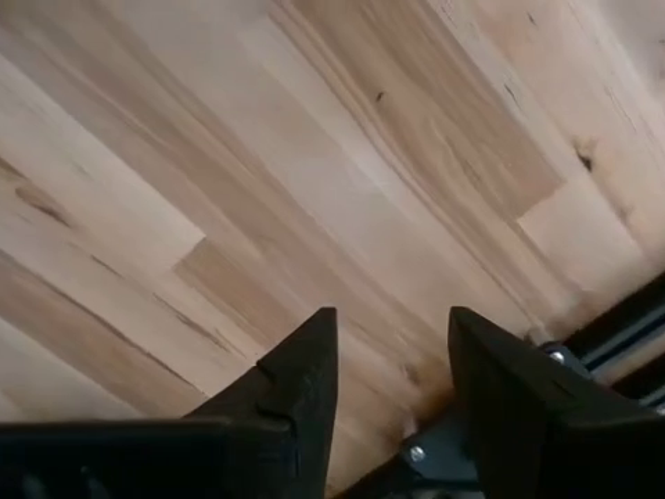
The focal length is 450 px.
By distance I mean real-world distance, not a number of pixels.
Length of the straight line joining point [53, 118] and point [500, 448]? Round it.
Answer: 0.25 m
whats closer to the camera point [500, 448] or point [389, 244]
Answer: point [500, 448]
Find the depth of point [640, 58]. Round it.
Answer: 0.21 m
Depth of point [53, 118] from the viewer? Round it.
Answer: 0.23 m
what is distance between point [640, 58] and point [389, 244]
Round it.
Answer: 0.16 m
what depth is point [399, 83] at
Round it.
Answer: 0.22 m
What distance is point [546, 412] from the camera at? Round it.
Answer: 0.06 m
Judge whether point [122, 197] lies more than 0.2 m away from the camera.
Answer: yes
